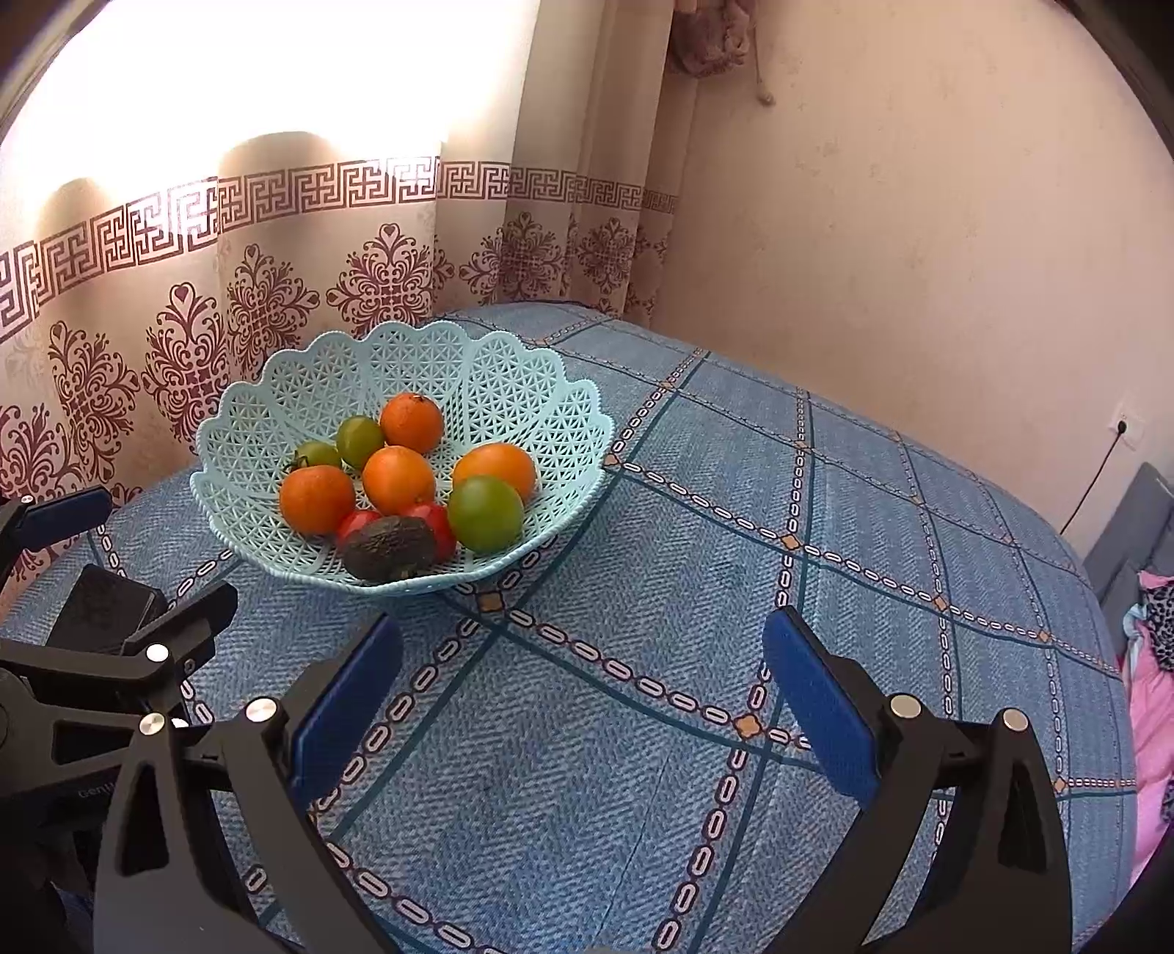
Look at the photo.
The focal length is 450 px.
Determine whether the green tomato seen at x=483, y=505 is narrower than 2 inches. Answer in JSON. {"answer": true}
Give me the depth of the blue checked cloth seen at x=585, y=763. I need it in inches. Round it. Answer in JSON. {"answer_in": 6}
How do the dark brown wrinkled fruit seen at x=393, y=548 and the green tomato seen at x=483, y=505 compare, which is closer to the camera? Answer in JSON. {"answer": "dark brown wrinkled fruit"}
